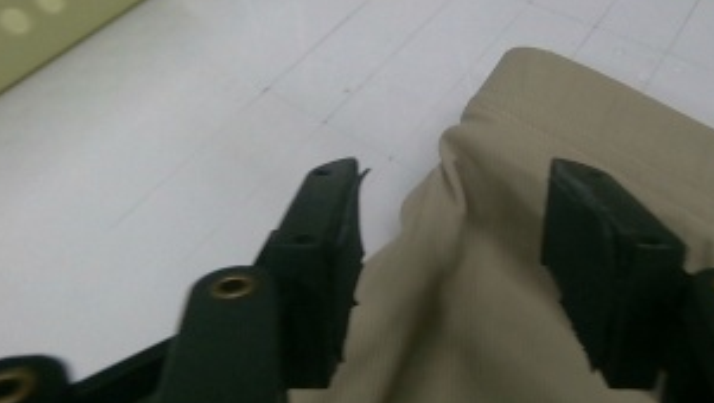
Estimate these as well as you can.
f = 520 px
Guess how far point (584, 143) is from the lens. Roughly 16.9 cm.
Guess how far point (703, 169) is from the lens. Roughly 15.9 cm.
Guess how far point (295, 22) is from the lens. Roughly 22.4 cm.
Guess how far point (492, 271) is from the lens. Roughly 14.6 cm.
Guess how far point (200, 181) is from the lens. Roughly 18.3 cm.
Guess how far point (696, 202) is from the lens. Roughly 15.4 cm.
